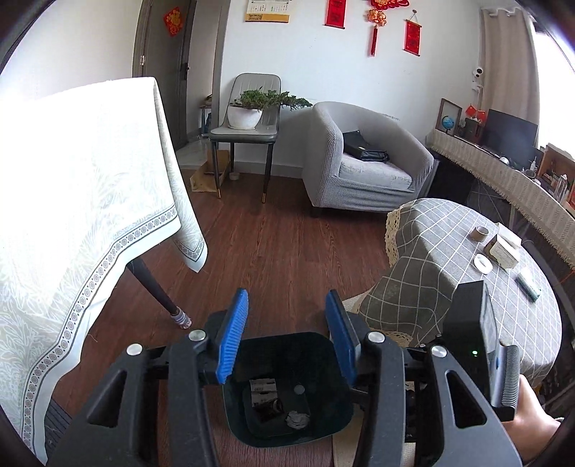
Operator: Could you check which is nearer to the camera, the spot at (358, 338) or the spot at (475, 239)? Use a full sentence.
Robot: From the camera's viewpoint, the closer of the spot at (358, 338) and the spot at (475, 239) is the spot at (358, 338).
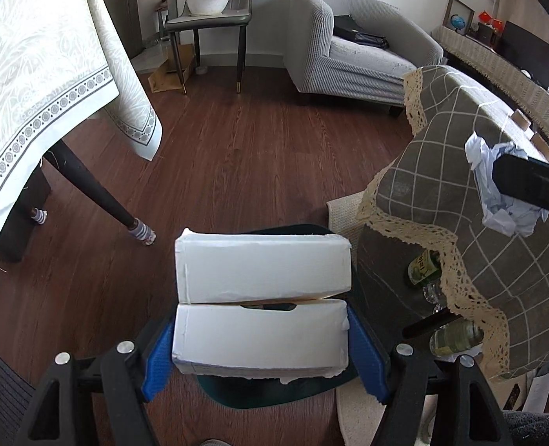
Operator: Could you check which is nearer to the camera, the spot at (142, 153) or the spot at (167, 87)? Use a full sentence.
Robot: From the camera's viewpoint, the closer of the spot at (142, 153) and the spot at (167, 87) is the spot at (142, 153).
